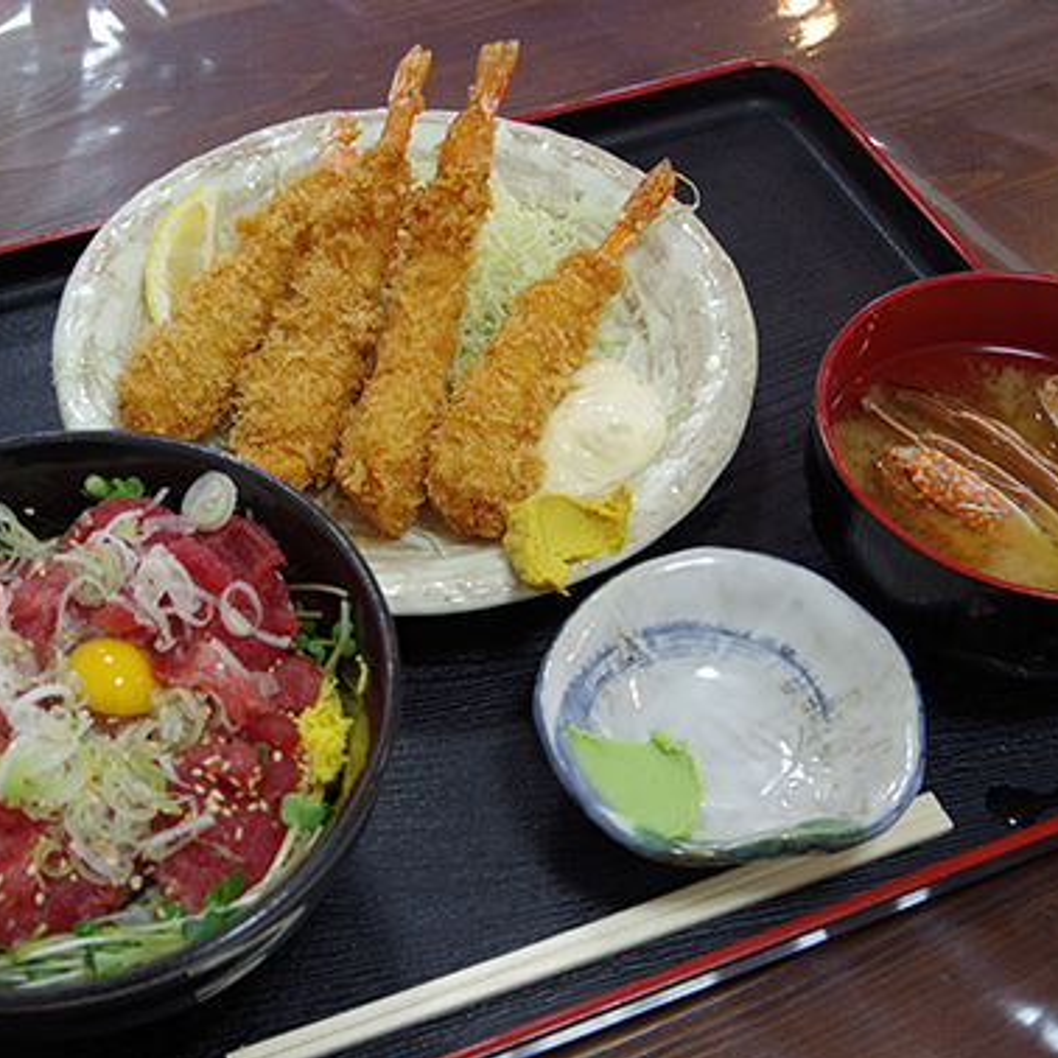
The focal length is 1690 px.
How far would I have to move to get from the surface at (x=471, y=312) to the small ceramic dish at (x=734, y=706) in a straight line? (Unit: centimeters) 16.5 centimeters
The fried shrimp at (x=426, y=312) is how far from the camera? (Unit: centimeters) 50.4 centimeters
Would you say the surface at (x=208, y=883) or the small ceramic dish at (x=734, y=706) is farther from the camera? The small ceramic dish at (x=734, y=706)
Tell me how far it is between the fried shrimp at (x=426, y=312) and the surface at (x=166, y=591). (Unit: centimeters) 15.7 centimeters
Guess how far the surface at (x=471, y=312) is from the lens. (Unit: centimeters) 52.9 centimeters
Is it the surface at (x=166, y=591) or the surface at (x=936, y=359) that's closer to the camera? The surface at (x=166, y=591)
